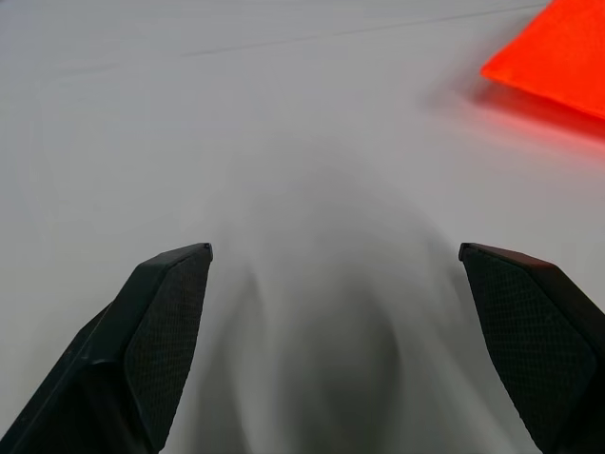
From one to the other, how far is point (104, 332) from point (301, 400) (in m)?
0.064

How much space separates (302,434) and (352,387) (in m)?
0.019

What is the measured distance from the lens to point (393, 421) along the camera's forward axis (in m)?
0.100

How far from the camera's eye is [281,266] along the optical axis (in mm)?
135

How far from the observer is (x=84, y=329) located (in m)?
0.064

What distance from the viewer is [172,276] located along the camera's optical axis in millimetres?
75

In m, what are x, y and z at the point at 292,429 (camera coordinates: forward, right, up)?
(0.101, -0.003, -0.055)

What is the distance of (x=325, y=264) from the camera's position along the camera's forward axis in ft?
0.438

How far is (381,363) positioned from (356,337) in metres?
0.011

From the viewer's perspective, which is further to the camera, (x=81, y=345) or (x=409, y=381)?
(x=409, y=381)

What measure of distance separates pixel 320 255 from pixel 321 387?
0.046 m

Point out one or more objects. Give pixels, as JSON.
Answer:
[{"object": "pouch", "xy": [561, 51]}]

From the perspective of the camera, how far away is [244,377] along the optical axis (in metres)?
0.111

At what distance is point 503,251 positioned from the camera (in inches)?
3.56

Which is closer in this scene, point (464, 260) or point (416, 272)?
point (464, 260)

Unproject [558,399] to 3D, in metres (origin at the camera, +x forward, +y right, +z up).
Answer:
(0.063, 0.044, -0.029)

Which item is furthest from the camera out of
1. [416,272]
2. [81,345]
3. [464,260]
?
[416,272]

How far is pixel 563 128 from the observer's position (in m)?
0.175
